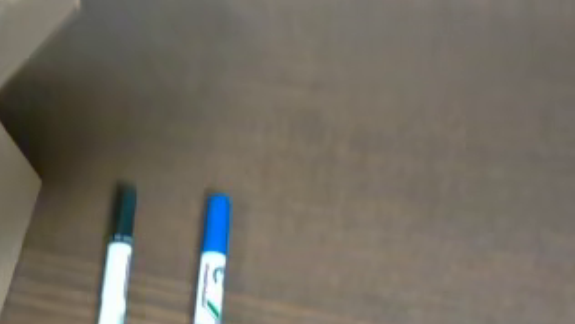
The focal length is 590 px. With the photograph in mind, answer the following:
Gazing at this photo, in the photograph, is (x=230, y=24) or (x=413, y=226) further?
(x=230, y=24)

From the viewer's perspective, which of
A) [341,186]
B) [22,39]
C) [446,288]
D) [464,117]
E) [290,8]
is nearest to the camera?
[22,39]

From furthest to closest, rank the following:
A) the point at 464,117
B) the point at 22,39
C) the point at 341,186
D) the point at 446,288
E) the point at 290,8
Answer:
the point at 290,8 → the point at 464,117 → the point at 341,186 → the point at 446,288 → the point at 22,39

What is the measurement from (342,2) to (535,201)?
20.1 cm

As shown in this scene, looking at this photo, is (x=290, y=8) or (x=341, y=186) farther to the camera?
(x=290, y=8)

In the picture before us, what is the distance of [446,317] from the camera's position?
0.364m

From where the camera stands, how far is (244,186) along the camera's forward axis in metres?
0.394

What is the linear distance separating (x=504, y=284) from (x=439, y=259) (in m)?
0.042

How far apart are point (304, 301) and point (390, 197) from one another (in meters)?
0.091

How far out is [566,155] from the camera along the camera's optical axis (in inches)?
16.53

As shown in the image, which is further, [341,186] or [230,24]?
[230,24]

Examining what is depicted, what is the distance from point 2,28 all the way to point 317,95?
0.211m

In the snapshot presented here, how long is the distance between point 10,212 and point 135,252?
80mm

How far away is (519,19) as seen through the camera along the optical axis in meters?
0.470

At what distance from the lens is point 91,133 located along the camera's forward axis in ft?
1.327

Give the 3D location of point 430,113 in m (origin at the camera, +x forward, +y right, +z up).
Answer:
(0.428, 0.098, 0.033)

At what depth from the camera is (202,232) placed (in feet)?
1.237

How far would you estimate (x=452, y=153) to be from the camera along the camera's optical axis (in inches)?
16.34

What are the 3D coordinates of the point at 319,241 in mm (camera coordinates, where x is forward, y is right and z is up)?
(380, 20, -51)

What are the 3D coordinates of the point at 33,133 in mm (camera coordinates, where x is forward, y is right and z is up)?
(402, -178, 20)

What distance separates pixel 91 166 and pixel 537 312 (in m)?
0.300

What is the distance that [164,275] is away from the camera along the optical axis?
362 mm

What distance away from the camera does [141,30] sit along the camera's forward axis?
44.6 cm
